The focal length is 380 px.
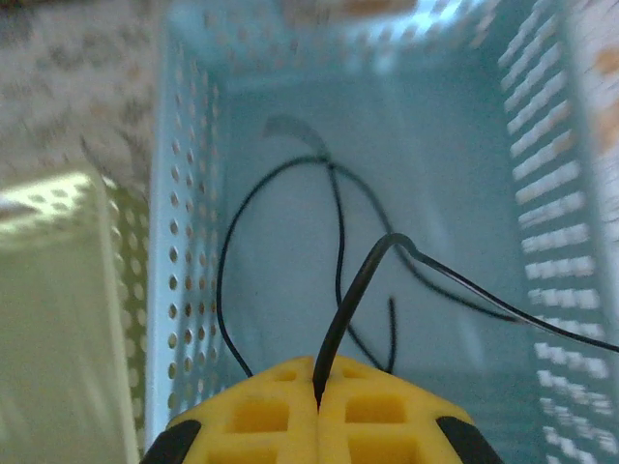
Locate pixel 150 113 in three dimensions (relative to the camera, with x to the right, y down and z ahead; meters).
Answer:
(-0.127, -0.093, 0.295)

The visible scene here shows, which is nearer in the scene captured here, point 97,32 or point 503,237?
point 503,237

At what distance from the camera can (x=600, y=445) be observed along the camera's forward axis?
162 mm

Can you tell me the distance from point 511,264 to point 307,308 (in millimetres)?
132

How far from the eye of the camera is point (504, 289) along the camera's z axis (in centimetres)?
23.4

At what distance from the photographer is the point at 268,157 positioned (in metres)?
0.27

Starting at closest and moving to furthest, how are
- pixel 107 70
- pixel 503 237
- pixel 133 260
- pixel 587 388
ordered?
pixel 587 388
pixel 133 260
pixel 503 237
pixel 107 70

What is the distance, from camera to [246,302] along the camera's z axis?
25.7cm

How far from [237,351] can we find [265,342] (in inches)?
0.76

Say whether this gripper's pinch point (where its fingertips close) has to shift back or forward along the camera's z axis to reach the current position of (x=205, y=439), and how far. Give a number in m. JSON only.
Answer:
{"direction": "back", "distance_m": 0.034}

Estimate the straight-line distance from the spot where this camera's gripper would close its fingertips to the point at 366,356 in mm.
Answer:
158

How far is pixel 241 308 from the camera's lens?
256mm

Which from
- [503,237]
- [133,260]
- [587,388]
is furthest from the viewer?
[503,237]

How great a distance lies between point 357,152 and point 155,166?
13.3 centimetres

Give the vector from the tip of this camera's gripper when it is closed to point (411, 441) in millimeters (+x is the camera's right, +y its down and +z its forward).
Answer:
(14, -3, -35)

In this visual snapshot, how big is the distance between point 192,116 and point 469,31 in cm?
17.9

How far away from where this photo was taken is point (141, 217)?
8.65 inches

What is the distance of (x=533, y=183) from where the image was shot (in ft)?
0.69

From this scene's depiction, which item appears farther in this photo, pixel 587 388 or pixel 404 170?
pixel 404 170

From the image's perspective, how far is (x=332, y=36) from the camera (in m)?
0.23

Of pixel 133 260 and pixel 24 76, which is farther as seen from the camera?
pixel 24 76

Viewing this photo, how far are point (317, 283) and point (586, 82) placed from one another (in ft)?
0.58

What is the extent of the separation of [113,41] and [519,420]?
40.6 centimetres

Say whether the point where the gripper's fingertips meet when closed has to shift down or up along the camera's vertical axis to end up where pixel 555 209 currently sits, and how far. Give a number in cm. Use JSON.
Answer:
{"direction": "up", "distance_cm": 4.7}

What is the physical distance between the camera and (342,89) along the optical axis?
0.27 meters

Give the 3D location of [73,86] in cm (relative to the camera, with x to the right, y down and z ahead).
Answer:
(-19.9, -12.1, 31.0)

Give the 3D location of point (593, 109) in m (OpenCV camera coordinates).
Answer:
(0.124, -0.054, 0.165)
